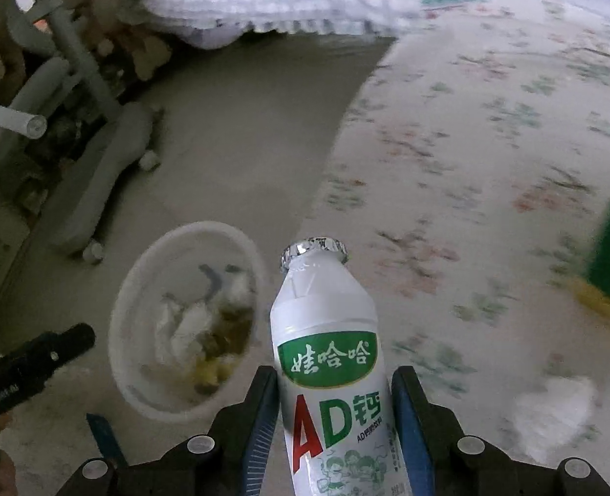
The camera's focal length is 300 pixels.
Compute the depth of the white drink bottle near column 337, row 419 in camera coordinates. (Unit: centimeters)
9.0 cm
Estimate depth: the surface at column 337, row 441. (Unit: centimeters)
8.7 cm
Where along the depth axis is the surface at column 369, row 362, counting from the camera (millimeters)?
98 mm
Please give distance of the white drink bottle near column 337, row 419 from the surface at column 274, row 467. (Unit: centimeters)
13.3 cm
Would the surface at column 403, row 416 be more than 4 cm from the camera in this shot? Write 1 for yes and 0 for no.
1
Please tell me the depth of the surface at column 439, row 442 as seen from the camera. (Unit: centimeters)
6.8 cm
